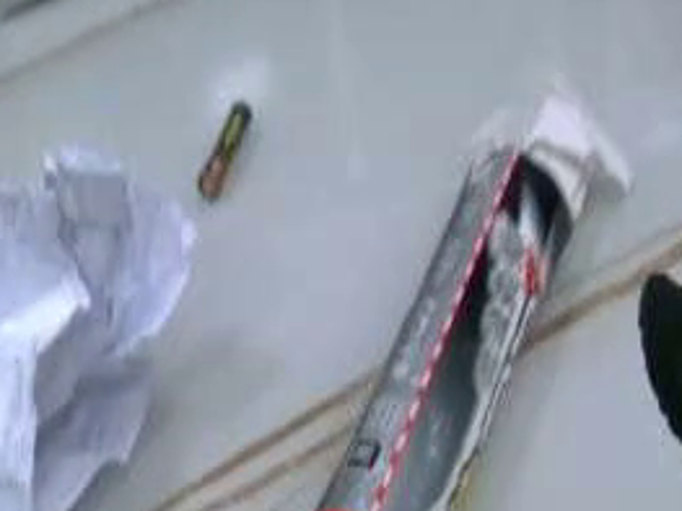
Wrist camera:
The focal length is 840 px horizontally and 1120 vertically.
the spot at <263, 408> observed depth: 25 centimetres
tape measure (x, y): not in view
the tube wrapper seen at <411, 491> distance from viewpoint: 19 centimetres
